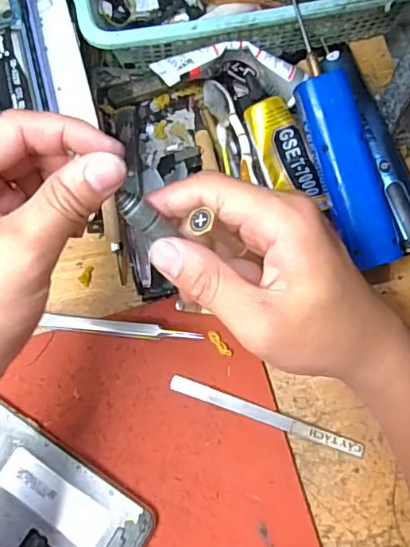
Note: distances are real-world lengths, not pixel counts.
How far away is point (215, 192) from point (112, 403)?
184 millimetres

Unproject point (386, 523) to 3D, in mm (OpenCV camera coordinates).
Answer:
(113, 155, 338)

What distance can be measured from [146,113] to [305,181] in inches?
5.42

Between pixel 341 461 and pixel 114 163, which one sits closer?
pixel 114 163

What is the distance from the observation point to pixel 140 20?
1.278 feet

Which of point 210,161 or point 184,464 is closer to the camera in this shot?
point 184,464

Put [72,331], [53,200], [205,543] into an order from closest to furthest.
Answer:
[53,200] < [205,543] < [72,331]

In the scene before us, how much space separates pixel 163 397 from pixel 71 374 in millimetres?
65

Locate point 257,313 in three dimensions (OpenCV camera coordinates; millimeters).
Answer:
(23, 18, 238)

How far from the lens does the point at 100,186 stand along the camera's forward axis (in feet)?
0.75

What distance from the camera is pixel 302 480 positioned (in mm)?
348

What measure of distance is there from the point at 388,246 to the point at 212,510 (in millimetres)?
201

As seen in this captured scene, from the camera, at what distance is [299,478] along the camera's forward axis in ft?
1.14

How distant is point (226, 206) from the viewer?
0.792ft

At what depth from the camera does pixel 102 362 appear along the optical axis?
36.7 centimetres

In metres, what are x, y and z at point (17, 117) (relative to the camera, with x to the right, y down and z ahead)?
(-0.078, -0.065, 0.216)

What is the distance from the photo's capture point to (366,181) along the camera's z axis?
343 mm

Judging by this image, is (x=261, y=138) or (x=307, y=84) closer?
(x=307, y=84)

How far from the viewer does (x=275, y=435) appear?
13.79 inches

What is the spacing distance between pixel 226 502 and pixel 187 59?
0.962 feet

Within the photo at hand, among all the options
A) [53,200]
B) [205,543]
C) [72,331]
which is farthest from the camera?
[72,331]

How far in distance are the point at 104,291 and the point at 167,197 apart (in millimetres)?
152

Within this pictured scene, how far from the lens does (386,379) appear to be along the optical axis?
256 millimetres
